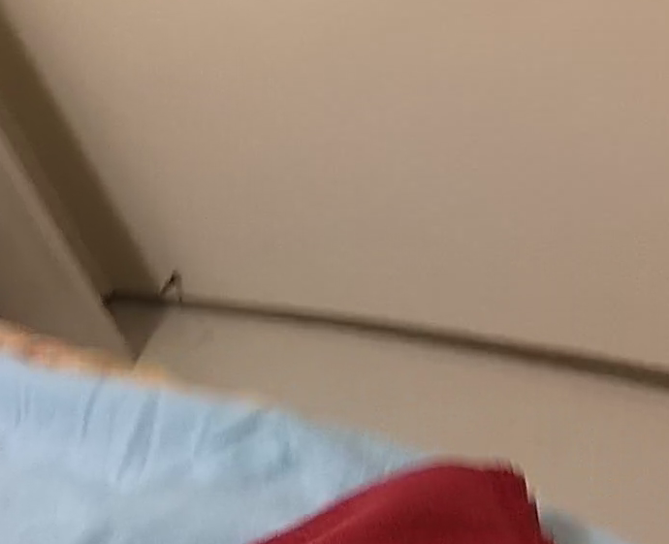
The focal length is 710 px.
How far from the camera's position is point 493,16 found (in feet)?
3.848

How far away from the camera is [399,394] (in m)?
1.651

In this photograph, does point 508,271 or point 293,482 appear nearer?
point 293,482

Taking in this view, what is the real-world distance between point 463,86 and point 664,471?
2.530 feet

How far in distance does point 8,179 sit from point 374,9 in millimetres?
1235

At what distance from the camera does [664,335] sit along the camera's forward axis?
4.195 feet

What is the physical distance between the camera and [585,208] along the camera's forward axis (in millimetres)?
1267

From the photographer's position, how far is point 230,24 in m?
1.566

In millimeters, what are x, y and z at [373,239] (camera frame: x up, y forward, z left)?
(77, 1662, -90)

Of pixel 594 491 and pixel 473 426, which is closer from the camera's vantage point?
pixel 594 491

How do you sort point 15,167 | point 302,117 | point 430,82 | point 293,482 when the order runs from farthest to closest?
point 15,167, point 302,117, point 430,82, point 293,482

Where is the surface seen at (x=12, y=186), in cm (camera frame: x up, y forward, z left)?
(28.4, 198.2, 93.0)

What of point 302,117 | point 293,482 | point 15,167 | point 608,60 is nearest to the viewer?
point 293,482

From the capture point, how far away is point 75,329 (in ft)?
7.276

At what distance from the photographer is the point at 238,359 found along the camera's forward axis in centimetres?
200.4

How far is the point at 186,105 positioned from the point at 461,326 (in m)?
0.869

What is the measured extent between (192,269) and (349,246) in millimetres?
671

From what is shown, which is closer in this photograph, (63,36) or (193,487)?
(193,487)

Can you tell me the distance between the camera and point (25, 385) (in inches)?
13.54

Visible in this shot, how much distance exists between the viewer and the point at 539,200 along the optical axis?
132.2cm

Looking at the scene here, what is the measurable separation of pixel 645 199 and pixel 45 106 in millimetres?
1832

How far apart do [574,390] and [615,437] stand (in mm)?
177

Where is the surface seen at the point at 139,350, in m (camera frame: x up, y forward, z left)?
(-0.245, 2.265, 0.626)
